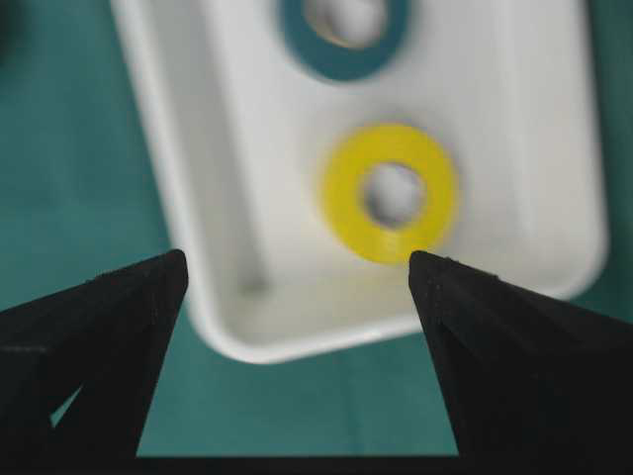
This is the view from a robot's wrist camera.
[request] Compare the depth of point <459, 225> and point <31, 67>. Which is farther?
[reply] Point <459, 225>
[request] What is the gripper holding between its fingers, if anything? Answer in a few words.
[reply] Nothing, it is empty
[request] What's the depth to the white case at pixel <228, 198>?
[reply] 339 millimetres
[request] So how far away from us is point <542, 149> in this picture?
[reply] 352 millimetres
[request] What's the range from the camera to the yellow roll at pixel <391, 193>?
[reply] 349 millimetres
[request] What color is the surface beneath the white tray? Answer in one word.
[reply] Green
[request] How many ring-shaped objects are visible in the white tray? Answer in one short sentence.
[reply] There are two ring-shaped objects in the tray.
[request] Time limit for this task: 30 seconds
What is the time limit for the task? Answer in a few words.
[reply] 30 seconds
